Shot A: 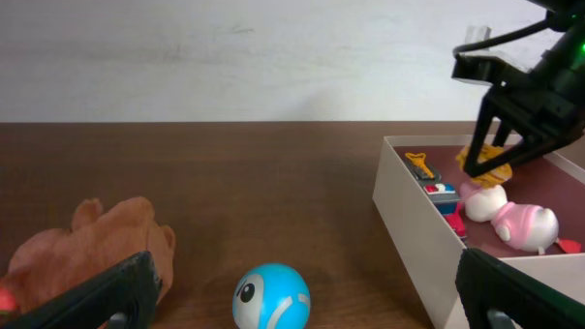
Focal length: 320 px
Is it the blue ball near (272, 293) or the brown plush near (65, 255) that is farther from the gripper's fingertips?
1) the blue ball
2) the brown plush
2
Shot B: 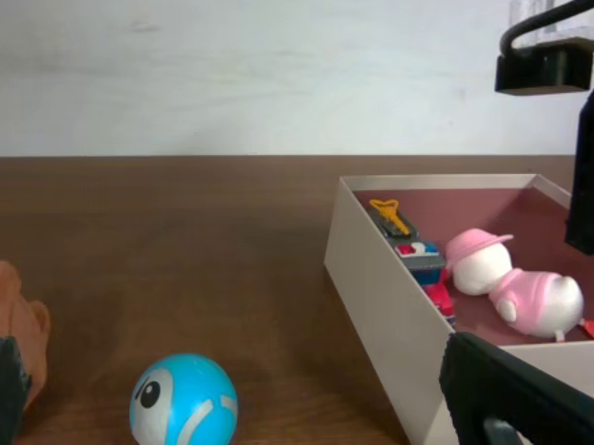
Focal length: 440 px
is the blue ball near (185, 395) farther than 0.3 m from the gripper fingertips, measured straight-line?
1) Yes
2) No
2
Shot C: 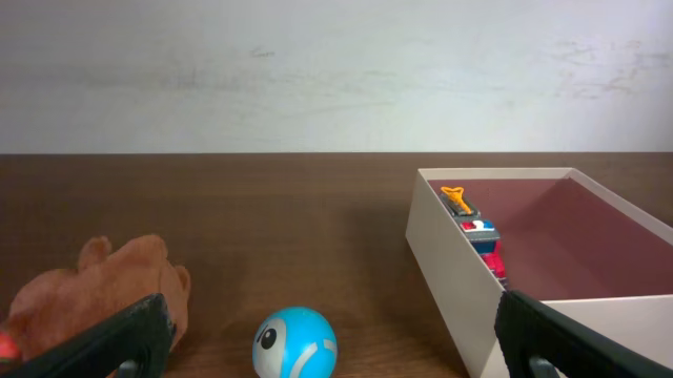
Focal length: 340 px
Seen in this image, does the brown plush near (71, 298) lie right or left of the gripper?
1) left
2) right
1
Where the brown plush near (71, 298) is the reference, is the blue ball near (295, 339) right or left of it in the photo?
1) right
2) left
1
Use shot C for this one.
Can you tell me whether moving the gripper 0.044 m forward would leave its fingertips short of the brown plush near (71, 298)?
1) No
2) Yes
2
